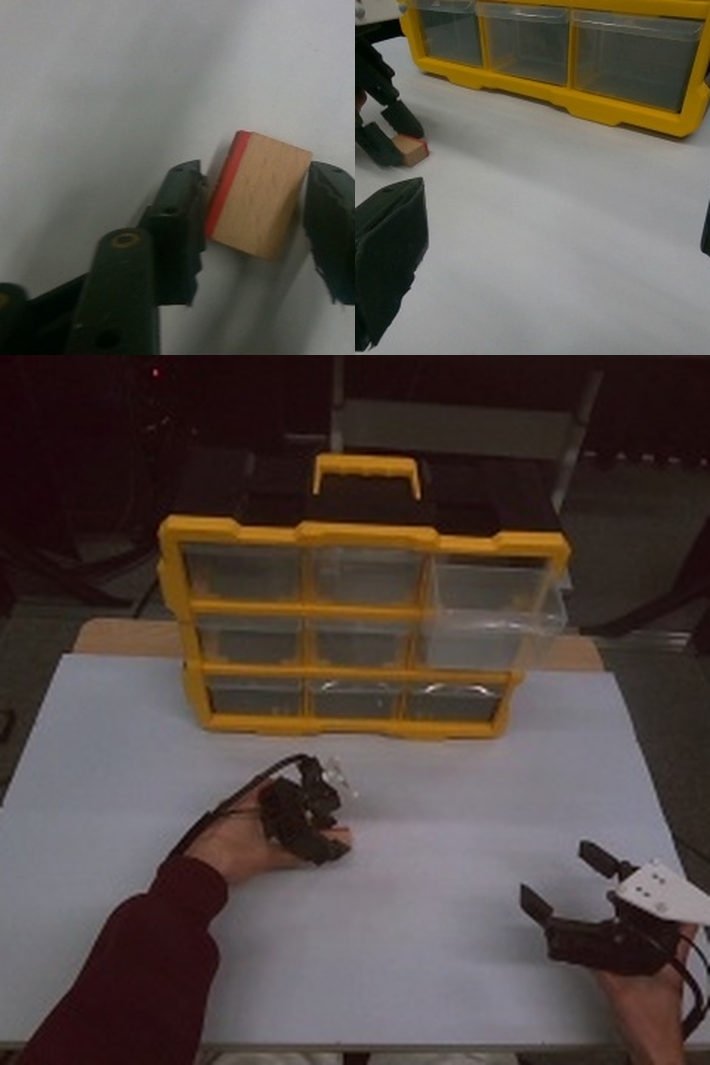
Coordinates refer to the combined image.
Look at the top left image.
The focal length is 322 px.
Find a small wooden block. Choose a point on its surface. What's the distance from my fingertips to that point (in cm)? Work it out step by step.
Where the fingertips would meet: pixel (252, 198), depth ≈ 11.4 cm
Small wooden block: pixel (262, 200), depth ≈ 9.7 cm
Ahead = object depth − fingertip depth = 9.7 − 11.4 = -1.7 cm
Right of the fingertips ≈ 0.2 cm
Down from the fingertips ≈ -0.1 cm
Distance = √(ahead² + right² + down²) = √((-1.7)² + 0.2² + (-0.1)²) = 1.7 cm
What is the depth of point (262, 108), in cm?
11.7
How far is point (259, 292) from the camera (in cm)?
10.6
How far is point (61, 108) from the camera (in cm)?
11.6
